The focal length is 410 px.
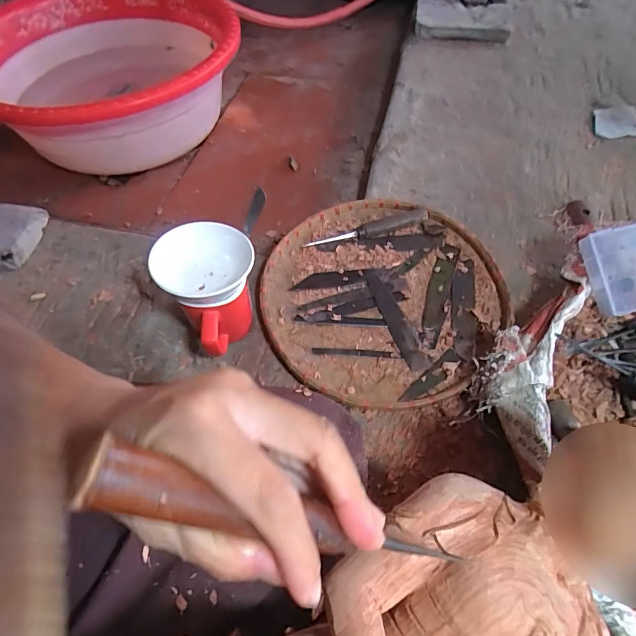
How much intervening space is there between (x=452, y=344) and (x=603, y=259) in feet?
0.56

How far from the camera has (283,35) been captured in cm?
95.3

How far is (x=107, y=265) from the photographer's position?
0.55 m

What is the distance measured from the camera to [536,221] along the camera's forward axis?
0.55m

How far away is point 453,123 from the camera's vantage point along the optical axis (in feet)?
2.18

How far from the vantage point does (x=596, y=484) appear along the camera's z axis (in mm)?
224

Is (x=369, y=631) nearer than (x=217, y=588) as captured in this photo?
Yes

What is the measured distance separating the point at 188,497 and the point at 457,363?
0.37 meters

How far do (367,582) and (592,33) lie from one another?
998 mm

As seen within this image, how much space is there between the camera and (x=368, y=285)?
51.4 cm

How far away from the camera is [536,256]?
52.9cm

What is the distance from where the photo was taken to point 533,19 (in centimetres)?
77.3

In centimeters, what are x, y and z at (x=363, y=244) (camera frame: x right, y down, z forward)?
(6.0, -9.8, 54.2)

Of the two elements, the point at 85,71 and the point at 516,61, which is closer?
the point at 516,61

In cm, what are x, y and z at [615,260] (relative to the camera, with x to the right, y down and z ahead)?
(29.8, -5.8, 40.9)

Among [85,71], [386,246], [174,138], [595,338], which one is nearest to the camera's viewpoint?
[595,338]

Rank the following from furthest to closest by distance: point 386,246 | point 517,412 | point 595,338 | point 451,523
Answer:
point 386,246
point 595,338
point 517,412
point 451,523

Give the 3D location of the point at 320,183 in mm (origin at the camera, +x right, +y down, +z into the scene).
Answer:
(4, -226, 682)

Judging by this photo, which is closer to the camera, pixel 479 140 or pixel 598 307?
pixel 598 307

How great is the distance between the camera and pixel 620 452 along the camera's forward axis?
225 mm

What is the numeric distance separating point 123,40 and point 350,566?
1017 millimetres

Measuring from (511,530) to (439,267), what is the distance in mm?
355

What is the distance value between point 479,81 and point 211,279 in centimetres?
61.1
